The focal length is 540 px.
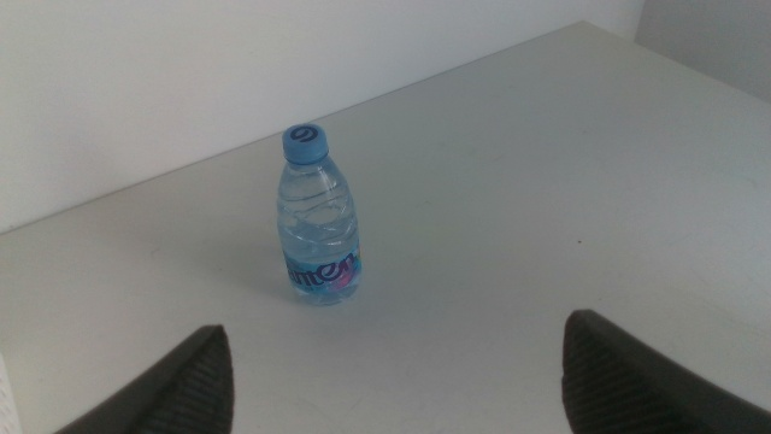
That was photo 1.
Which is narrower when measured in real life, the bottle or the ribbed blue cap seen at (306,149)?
ribbed blue cap

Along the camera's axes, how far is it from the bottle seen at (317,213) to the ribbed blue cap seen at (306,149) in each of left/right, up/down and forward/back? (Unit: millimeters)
4 to the left, then 45 up, then 27 back

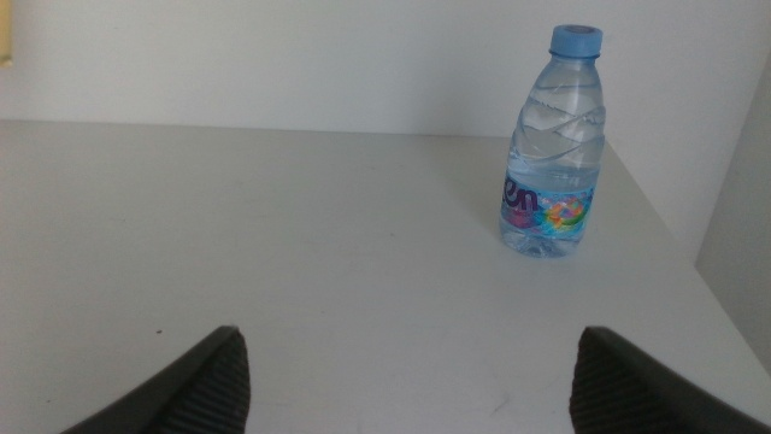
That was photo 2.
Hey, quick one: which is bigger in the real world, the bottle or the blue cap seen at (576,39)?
bottle

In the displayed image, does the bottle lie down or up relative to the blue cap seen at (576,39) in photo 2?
down

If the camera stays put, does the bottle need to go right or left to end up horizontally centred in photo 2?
left

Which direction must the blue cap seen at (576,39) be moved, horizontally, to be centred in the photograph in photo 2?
left

